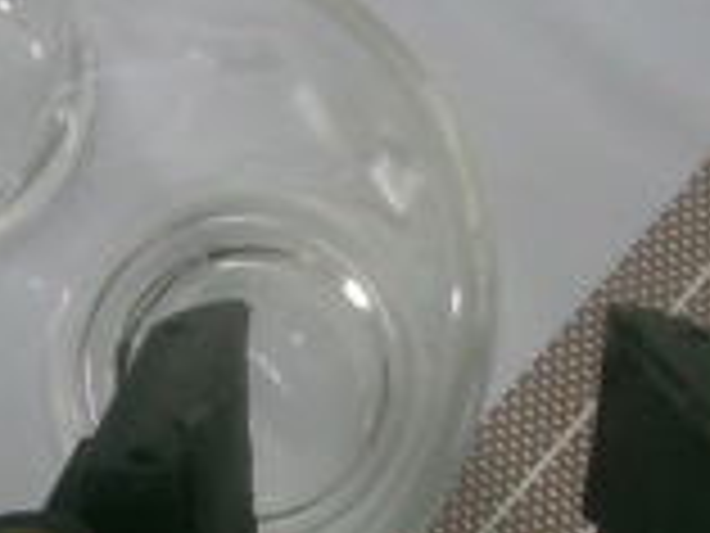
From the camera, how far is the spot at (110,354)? 174 mm
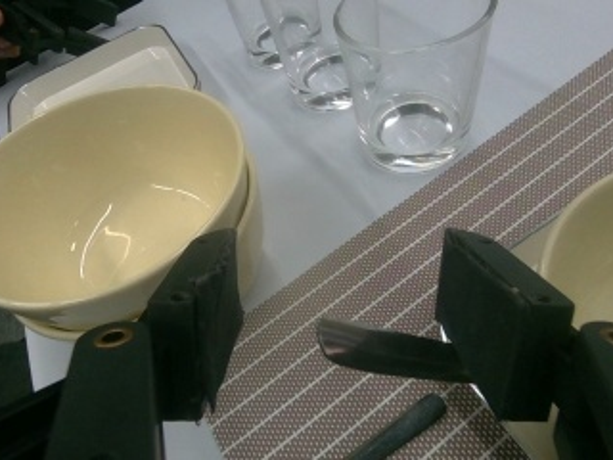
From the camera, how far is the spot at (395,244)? 221 mm
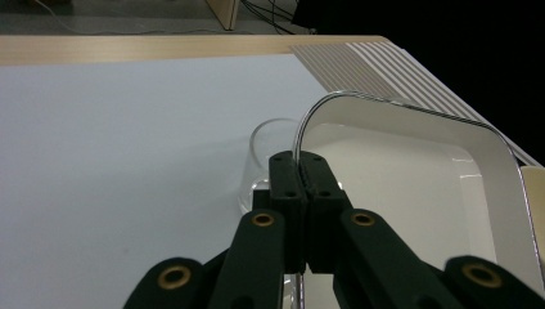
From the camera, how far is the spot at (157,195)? 258 mm
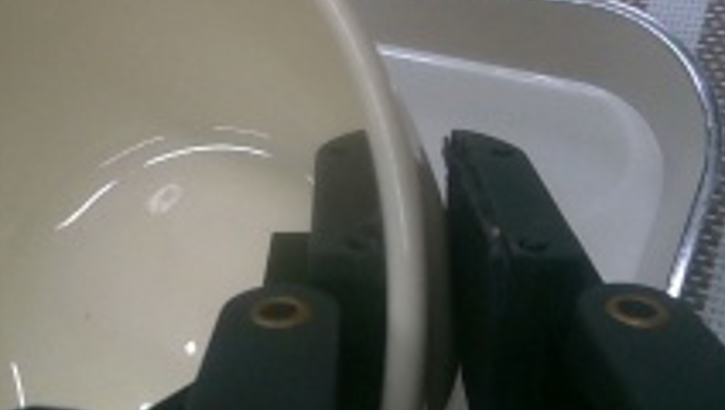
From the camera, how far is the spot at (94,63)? 162 mm
